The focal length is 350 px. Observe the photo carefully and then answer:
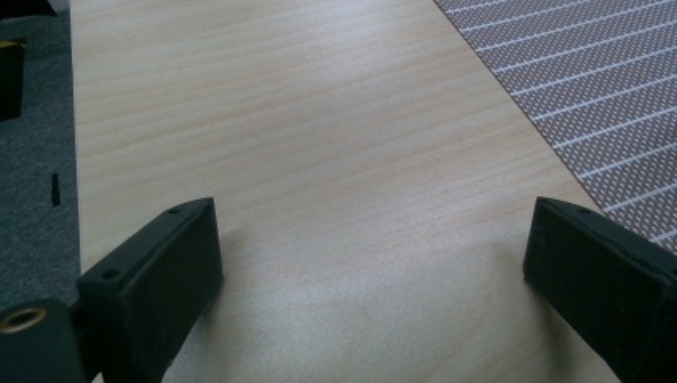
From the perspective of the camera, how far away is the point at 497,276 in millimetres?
99

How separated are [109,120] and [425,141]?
0.377 feet

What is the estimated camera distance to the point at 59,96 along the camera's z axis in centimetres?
113.7

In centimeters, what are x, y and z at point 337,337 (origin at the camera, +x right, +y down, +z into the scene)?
(0.0, 3.9, 9.2)

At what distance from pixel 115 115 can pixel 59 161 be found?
45.85 inches

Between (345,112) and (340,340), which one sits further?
(345,112)

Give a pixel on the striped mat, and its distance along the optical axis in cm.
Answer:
[589, 96], 13.2 cm

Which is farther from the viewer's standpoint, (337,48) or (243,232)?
(337,48)

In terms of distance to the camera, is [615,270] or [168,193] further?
[168,193]

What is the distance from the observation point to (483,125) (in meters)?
0.12

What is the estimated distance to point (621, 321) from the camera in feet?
0.20

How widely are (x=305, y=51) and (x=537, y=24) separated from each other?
0.337 ft

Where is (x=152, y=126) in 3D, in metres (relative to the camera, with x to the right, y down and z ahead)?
(-0.067, -0.023, 0.124)

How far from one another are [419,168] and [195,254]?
0.07 m

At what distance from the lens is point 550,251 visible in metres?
0.08

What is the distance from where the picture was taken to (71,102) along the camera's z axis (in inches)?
44.01

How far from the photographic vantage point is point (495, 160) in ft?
0.39

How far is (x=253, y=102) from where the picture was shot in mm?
130
